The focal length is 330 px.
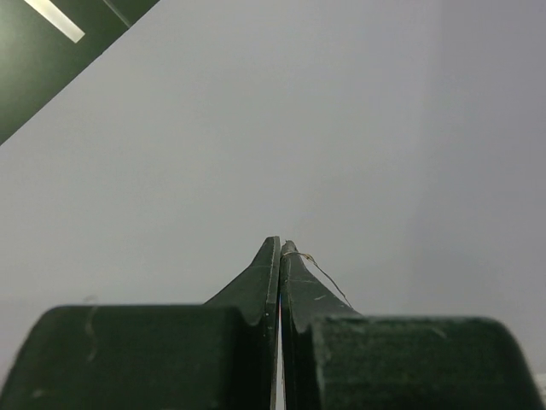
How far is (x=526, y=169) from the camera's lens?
0.55m

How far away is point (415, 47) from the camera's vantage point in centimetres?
50.3

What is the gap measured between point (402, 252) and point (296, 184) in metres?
0.21

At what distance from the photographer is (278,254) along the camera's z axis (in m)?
0.12

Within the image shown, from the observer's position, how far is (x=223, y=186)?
497 mm

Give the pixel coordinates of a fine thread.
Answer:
(296, 254)

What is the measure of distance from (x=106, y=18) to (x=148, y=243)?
2.26 meters

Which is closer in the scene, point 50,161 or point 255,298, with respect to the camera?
point 255,298

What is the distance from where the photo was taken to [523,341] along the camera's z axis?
59.4 cm

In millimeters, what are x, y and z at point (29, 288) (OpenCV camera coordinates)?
(-363, 121, 482)

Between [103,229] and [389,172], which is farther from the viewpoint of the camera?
[389,172]

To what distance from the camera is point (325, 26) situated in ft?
1.58

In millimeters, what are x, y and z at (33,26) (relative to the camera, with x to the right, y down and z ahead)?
(-1327, -976, 1797)

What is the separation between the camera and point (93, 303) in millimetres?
496

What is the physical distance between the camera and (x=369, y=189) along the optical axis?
20.67 inches

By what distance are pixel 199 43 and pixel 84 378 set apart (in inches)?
20.03

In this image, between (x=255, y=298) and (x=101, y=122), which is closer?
(x=255, y=298)

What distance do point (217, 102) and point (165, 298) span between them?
0.997 ft
